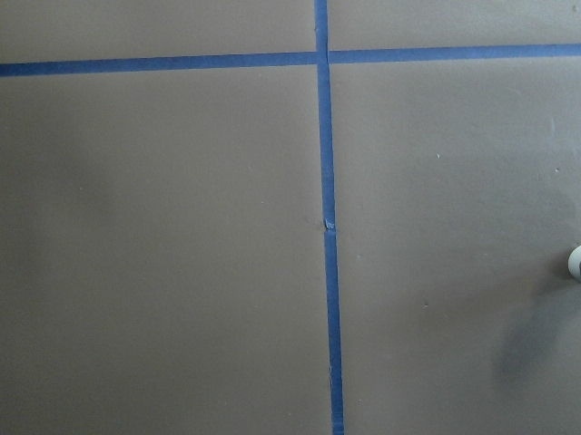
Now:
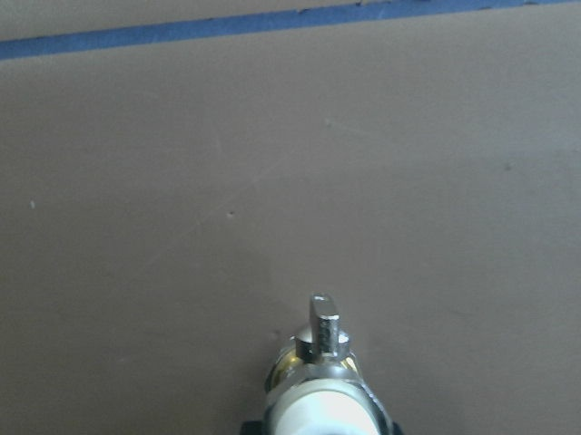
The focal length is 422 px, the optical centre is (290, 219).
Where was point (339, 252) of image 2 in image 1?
out of view
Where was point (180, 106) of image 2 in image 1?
[532, 99]
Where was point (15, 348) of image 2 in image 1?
[421, 245]
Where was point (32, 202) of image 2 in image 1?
[437, 155]
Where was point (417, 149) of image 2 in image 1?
out of view
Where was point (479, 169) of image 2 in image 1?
out of view
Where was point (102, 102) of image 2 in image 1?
[484, 94]
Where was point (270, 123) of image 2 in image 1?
out of view
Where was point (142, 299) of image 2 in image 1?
[500, 219]
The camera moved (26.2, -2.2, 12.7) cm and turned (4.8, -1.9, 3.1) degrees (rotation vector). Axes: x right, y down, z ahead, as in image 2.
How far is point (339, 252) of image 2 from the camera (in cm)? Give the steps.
Same point in image 1: out of view, so can't triangulate
Estimated depth ≈ 21.7 cm
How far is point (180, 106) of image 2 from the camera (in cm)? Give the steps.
Same point in image 1: (532, 99)
Lens distortion: small
Corrected for the turn = (532, 99) rotated by (-4.8, 1.9, -3.1) degrees = (540, 121)
Shift in x = 540 - 180 = 360 px
Pixels from centre = 540 - 290 = 250 px
Depth = (focal length · move right - pixels from centre · move ahead) / shift = (422 · 26.2 - 250 · 12.7) / 360 = (11056.4 - 3175) / 360 = 7881.4 / 360 = 21.9 cm
